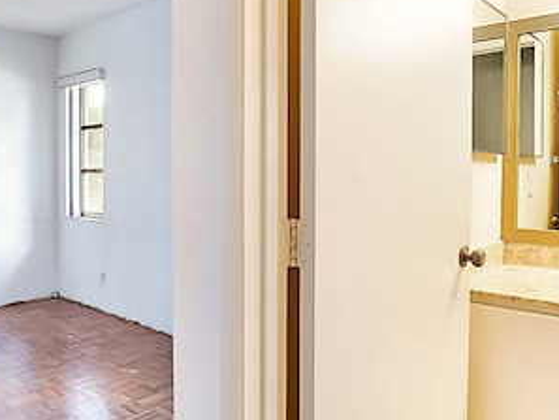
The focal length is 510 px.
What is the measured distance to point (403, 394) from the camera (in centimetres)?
126

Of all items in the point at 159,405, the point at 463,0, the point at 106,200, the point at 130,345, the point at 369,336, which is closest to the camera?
the point at 369,336

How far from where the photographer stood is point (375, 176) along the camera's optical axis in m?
1.11

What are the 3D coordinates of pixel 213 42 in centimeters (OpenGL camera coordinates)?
(-12, 31, -93)

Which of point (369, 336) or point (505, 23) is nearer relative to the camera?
point (369, 336)

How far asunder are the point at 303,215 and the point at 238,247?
0.15 metres

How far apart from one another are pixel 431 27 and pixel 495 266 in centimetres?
114

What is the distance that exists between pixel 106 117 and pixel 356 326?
3.63 m

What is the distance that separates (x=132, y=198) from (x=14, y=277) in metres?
1.51

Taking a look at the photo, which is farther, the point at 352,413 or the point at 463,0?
the point at 463,0

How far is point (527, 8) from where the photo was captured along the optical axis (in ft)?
6.75

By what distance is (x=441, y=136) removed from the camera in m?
1.36

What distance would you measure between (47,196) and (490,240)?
4.05 meters

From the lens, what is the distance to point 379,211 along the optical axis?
1130mm

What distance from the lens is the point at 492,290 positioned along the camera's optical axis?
1.64 meters

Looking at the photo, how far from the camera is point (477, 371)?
170 cm

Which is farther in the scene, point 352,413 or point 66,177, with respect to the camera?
point 66,177

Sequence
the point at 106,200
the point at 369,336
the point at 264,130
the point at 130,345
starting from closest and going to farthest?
1. the point at 264,130
2. the point at 369,336
3. the point at 130,345
4. the point at 106,200

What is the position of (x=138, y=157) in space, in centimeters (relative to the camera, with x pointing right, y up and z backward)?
(-110, 42, -393)

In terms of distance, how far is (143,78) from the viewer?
3830 mm

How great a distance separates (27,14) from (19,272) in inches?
88.2

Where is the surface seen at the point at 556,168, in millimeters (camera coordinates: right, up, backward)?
(1111, 170, -2039)

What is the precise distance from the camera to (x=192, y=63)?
0.97 meters
